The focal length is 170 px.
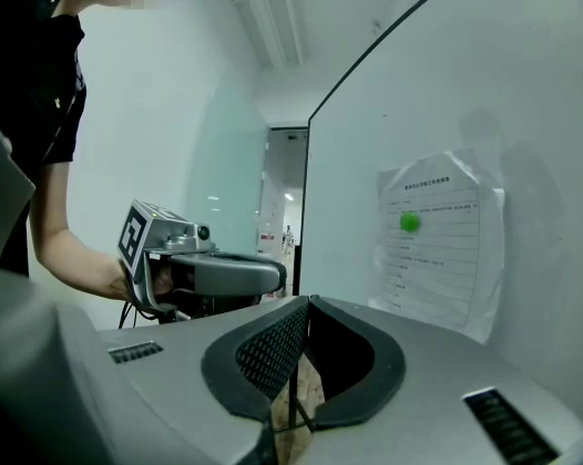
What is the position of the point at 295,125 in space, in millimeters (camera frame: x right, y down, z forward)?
(19, -1131, 1563)

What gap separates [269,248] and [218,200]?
47.35 inches

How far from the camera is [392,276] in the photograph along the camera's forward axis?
25.2 centimetres

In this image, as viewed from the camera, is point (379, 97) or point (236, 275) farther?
point (379, 97)

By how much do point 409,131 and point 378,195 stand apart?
0.132 metres

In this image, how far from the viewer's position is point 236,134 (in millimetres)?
1254

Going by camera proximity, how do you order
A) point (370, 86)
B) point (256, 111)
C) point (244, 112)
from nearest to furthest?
1. point (370, 86)
2. point (244, 112)
3. point (256, 111)

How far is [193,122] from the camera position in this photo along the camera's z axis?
0.977m

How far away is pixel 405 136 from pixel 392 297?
0.929ft

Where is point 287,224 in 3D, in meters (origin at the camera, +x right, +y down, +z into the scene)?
(-0.069, -0.143, 2.923)

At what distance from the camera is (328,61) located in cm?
149.7

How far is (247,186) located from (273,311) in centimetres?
147.5

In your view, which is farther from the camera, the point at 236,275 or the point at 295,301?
the point at 236,275

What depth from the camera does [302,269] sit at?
2.041ft

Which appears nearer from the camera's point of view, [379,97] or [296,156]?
[379,97]

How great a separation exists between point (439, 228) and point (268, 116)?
1987 mm

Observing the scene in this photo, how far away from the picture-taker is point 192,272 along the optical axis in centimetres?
13.6

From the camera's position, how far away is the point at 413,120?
20.1 centimetres

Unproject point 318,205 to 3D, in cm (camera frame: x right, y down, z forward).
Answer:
(8.7, -8.7, 52.8)

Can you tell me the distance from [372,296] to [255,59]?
2763 millimetres

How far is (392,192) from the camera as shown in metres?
0.256

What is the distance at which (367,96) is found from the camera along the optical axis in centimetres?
30.4

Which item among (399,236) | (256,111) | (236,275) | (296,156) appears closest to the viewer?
(236,275)
